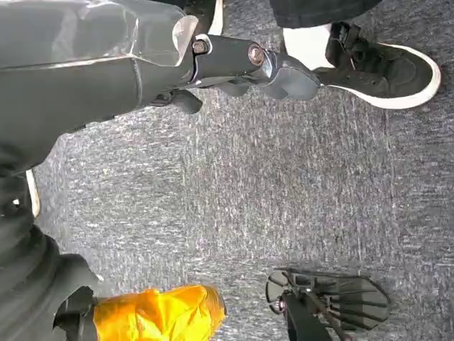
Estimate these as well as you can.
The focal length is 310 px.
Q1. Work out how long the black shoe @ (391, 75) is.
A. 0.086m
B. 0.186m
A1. B.

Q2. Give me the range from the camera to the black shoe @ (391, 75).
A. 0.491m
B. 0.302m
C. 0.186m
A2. A.

